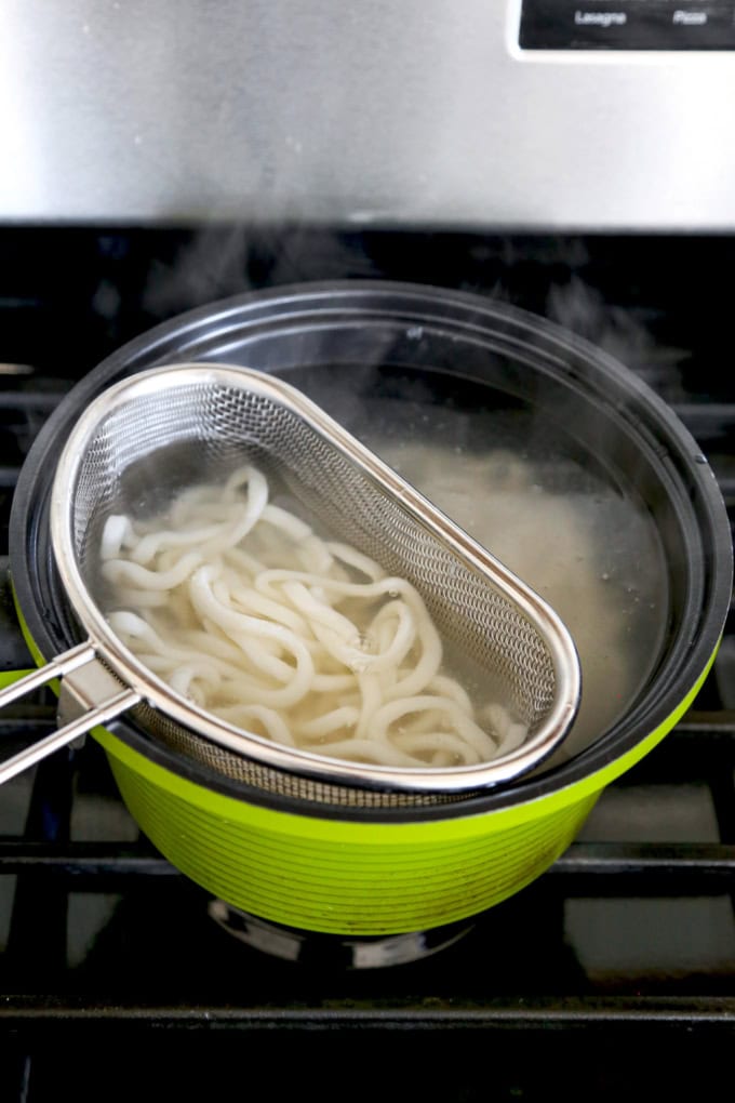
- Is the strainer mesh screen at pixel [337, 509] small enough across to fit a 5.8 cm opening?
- no
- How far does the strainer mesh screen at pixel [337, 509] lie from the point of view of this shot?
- 54.7 cm
